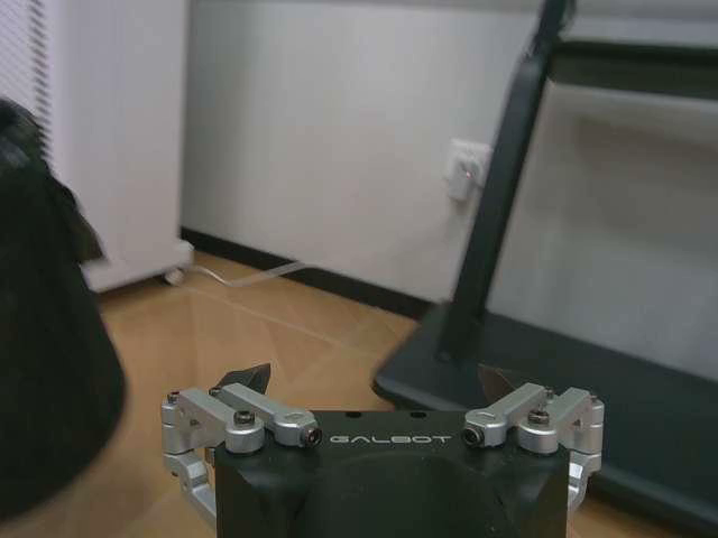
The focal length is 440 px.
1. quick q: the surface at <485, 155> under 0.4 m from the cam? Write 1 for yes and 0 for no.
0
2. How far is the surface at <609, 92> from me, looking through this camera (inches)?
32.2 in.
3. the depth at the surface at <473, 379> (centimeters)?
69.0 cm.
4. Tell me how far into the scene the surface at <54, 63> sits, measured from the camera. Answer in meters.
0.674 m.
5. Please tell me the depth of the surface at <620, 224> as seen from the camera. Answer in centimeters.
85.9 cm.
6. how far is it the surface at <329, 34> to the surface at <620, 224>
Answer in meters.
0.757 m.
